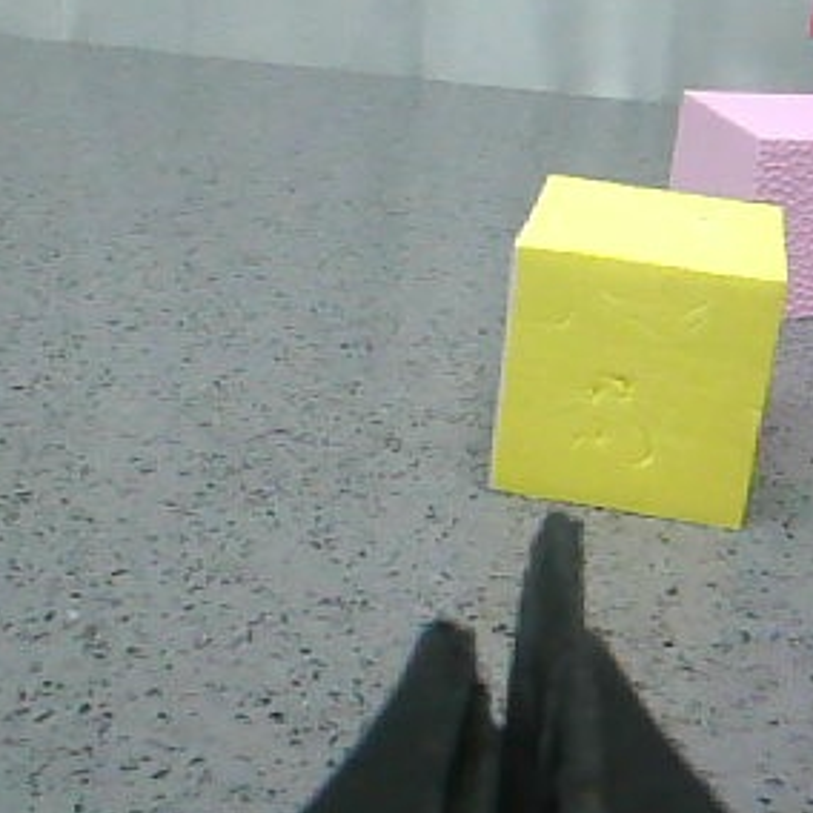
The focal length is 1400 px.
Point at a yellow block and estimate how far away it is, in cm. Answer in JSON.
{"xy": [648, 293], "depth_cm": 30.4}
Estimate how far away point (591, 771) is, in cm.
9.3
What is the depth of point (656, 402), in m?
0.314
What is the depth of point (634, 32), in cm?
72.9
